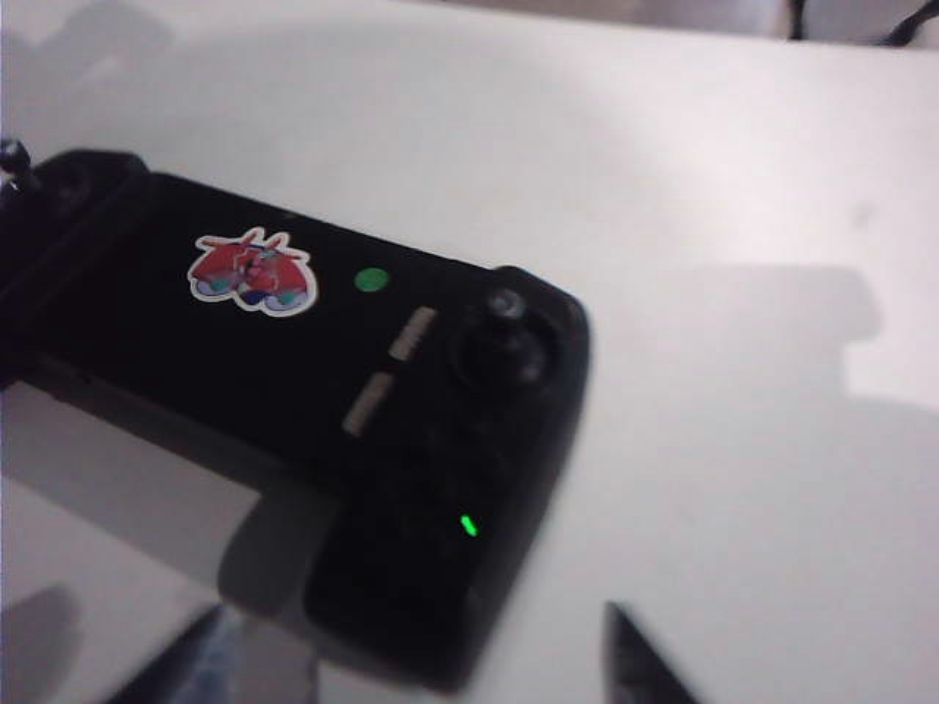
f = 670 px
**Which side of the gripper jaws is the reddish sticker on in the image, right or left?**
Left

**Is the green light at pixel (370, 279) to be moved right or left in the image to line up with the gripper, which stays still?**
Right

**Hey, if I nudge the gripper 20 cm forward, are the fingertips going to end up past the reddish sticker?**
Yes

